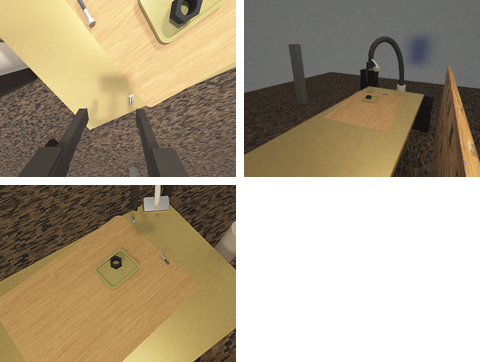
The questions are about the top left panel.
[request] At what distance from the camera does the bolt near (130, 98) appear?
[reply] around 245 millimetres
[request] Is the spot at pixel (80, 146) in front of the nut near (191, 12), as seen from the camera? (Y/N)
[reply] N
[request] What's the distance to the spot at pixel (233, 14) from the camera position?
[reply] around 176 millimetres
[request] what is distance between the bolt near (130, 98) and the spot at pixel (204, 124)
[reply] around 1913 millimetres
[request] I'd like to know the distance between the spot at pixel (186, 69) and the nut near (191, 12).
[reply] around 109 millimetres
[request] The spot at pixel (86, 163) to the spot at pixel (233, 14), how far?
[reply] around 2639 millimetres
[request] I need to know which is nearer the camera, the spot at pixel (186, 69) or the spot at pixel (89, 173).
[reply] the spot at pixel (186, 69)
